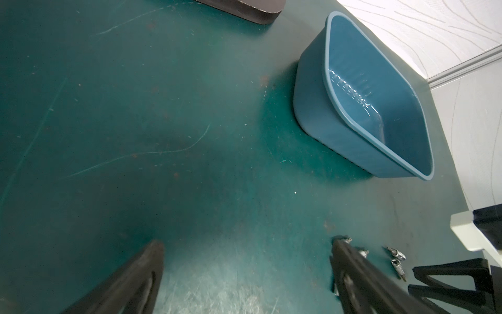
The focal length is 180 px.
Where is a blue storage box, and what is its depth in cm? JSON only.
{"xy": [358, 107], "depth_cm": 30.7}
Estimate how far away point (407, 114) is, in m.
0.302
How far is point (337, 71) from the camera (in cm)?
29.1
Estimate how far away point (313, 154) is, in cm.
22.9
